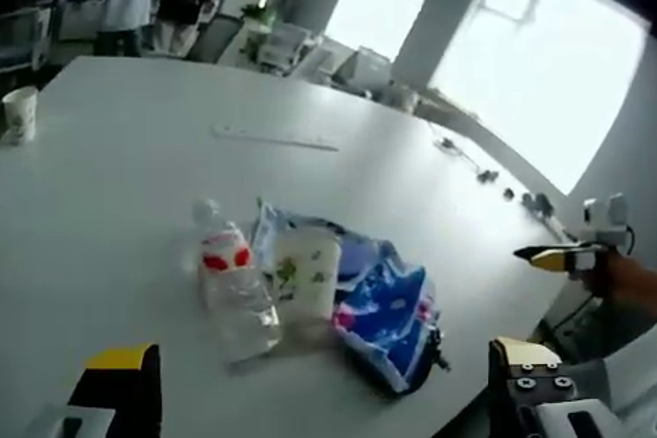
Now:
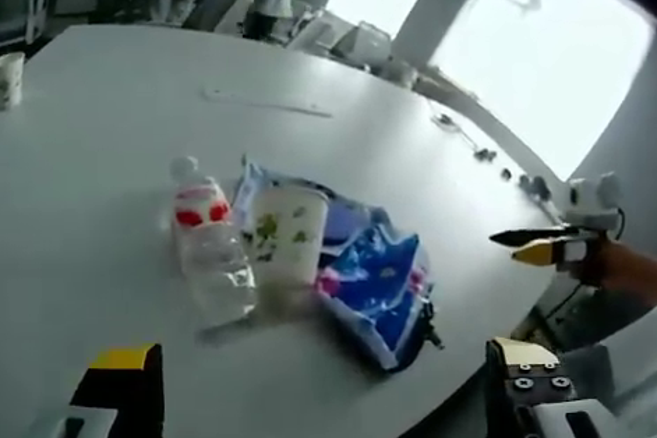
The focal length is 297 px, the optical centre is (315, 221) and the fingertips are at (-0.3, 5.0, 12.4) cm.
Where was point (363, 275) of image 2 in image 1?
[374, 308]
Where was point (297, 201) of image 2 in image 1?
[315, 245]
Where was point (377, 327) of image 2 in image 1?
[389, 355]
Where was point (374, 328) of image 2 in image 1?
[386, 357]
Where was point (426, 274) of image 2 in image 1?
[432, 302]
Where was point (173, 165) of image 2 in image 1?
[194, 209]
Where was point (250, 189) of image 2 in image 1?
[267, 230]
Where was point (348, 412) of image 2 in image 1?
[363, 432]
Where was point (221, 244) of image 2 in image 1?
[246, 287]
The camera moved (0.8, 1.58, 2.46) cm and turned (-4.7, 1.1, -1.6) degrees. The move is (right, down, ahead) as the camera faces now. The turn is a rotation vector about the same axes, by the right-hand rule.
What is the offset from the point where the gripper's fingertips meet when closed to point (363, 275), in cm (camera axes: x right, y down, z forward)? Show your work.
Match in image 1: (374, 308)
Lens distortion: small
Corrected for the turn = (374, 308) rotated by (4.7, -1.1, 1.6) degrees = (365, 283)
Disparity in y = 283 − 275 = 8 px, too small to triangulate
Depth by eye ≈ 28.0 cm
Right of the camera = (x − centre x) × depth ÷ focal length = (363 − 315) × 28.0 ÷ 297 = 4.5 cm
Down from the camera = (y − centre y) × depth ÷ focal length = (275 − 221) × 28.0 ÷ 297 = 5.1 cm
From the fingertips = (right, down, depth) − fingertips = (4.5, 5.1, 28.0) − (-0.3, 5.0, 12.4) = (4.8, 0.1, 15.6) cm
Between the fingers? no
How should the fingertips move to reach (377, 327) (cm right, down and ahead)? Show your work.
Match in image 1: (389, 355)
Lens distortion: too large to triangulate
Depth by eye ≈ 23.2 cm
Right of the camera ≈ 5.1 cm
Down from the camera ≈ 8.8 cm
From the fingertips = (right, down, depth) − fingertips = (5.1, 8.8, 23.2) − (-0.3, 5.0, 12.4) = (5.4, 3.8, 10.8) cm
Between the fingers? no
